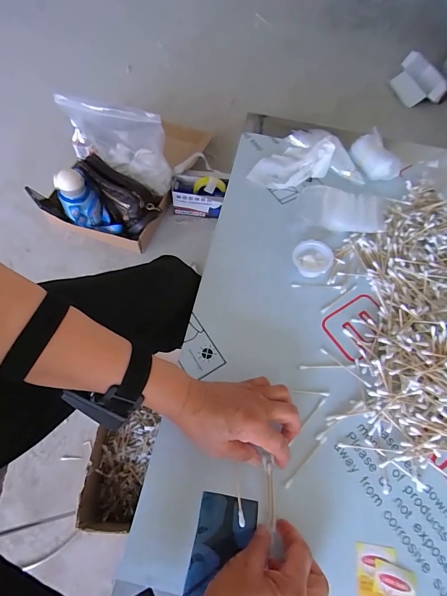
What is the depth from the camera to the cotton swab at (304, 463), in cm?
37.2
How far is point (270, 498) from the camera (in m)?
0.35
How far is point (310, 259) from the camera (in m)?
0.47
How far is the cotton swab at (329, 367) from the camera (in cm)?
42.3
